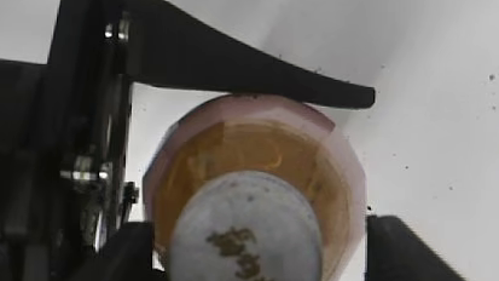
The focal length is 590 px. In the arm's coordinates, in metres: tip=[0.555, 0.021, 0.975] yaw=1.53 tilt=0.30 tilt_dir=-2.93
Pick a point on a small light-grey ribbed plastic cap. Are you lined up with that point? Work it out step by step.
Small light-grey ribbed plastic cap: pixel (245, 253)
Where the gripper would land: (260, 264)
Offset right in the picture ~ -0.001 m
Offset up in the picture ~ 0.007 m
Picture right, in the arm's axes = (cos(yaw), sin(yaw)) = (cos(1.53), sin(1.53)) = (0.041, 0.999)
Picture up, in the arm's axes = (-sin(yaw), cos(yaw)) = (-0.999, 0.041)
Move = offset right * picture right + offset up * picture up = -0.001 * (0.041, 0.999) + 0.007 * (-0.999, 0.041) = (-0.007, -0.001) m
Goal = tip + move = (0.555, 0.021) + (-0.007, -0.001) = (0.548, 0.020) m
Distance to move = sqrt((-0.007)**2 + (-0.001)**2) = 0.007 m
Lined up (within 0.02 m)? 0.007 < 0.02, so yes
